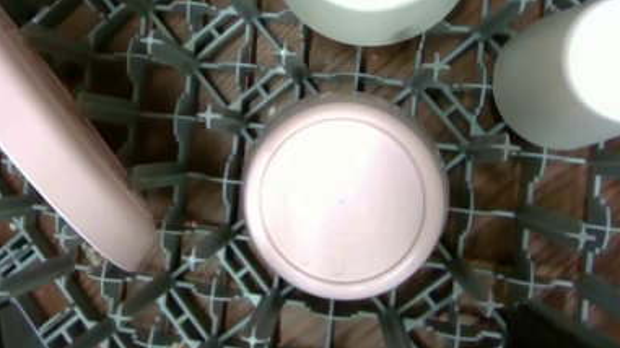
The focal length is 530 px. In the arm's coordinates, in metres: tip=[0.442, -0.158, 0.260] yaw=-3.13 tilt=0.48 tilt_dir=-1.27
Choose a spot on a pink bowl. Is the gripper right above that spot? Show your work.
Pink bowl: at (345, 186)
Spot straight below the gripper: (304, 214)
Error right in the image ≈ 0.020 m
Error up in the image ≈ 0.015 m
Image right, in the arm's axes = (cos(yaw), sin(yaw)) = (cos(-3.13), sin(-3.13)) = (-1.000, -0.012)
Image up, in the arm's axes = (-sin(yaw), cos(yaw)) = (0.012, -1.000)
Move = error right × image right + error up × image up = 0.020 × (-1.000, -0.012) + 0.015 × (0.012, -1.000) = (-0.020, -0.015) m
Goal = tip + move = (0.442, -0.158) + (-0.020, -0.015) = (0.422, -0.173) m
Length of the move = √((-0.020)² + (-0.015)²) = 0.025 m
Lined up (within 0.02 m)? 0.025 ≥ 0.02, so no
